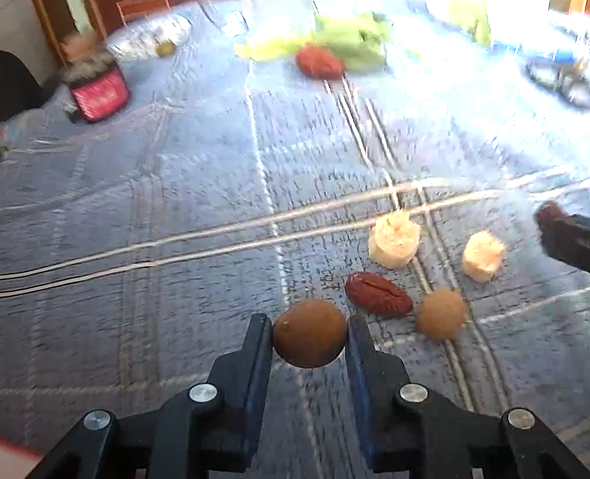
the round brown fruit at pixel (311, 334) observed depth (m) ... 0.110
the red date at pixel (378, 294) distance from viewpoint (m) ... 0.156
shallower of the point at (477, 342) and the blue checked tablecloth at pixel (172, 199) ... point at (477, 342)
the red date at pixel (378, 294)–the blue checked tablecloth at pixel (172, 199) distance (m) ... 0.142
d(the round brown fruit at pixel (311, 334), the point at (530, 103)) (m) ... 0.281
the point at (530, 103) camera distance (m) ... 0.246
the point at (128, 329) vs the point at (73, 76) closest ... point at (128, 329)
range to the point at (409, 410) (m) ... 0.072
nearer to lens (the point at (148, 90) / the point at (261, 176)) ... point at (261, 176)
